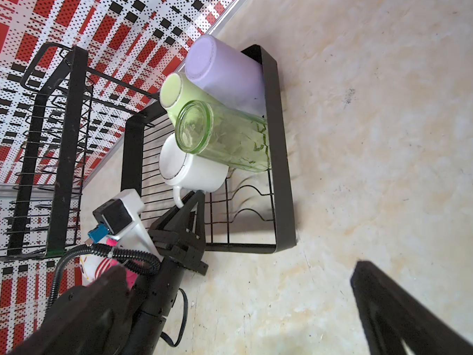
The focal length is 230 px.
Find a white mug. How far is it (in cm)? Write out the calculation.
Location: (190, 171)
Opposite edges: (159, 160), (211, 191)
Apparent size = √((211 − 159)² + (191 − 160)²) = 61 px
True size ≈ 9.9 cm
Depth = focal length × true size / apparent size = 230 × 9.9 / 61 = 37.3 cm
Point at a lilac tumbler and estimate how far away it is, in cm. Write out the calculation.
Location: (220, 69)
Opposite edges: (188, 53), (264, 97)
Apparent size = √((264 − 188)² + (97 − 53)²) = 88 px
True size ≈ 12.3 cm
Depth = focal length × true size / apparent size = 230 × 12.3 / 88 = 32.1 cm
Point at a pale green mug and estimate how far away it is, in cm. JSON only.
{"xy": [179, 91], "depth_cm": 37.0}
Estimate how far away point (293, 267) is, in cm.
34.3
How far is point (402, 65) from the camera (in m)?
0.302
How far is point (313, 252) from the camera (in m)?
0.328
